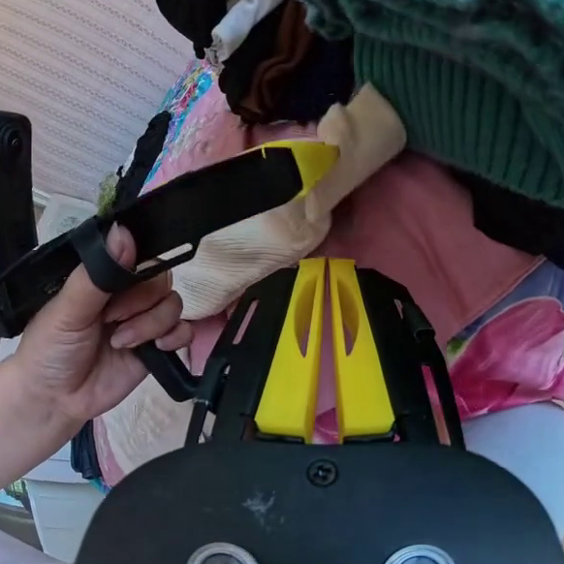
i need the depth for point x=442, y=302
Give it in m. Answer: Roughly 0.167 m
Report the point-to-point distance between point x=541, y=321 and point x=222, y=309. Give it in m. Answer: Roughly 0.293 m
the depth at point x=507, y=437 (m)? Answer: Roughly 0.151 m
Looking at this photo, what's the depth of point x=541, y=321 (m)? Answer: Roughly 0.122 m
Measure how far point x=442, y=302 and point x=89, y=191 are from each other. Give it in m. Answer: Roughly 2.319 m
Estimate depth: point x=511, y=428. Give it in m. Answer: Roughly 0.151 m
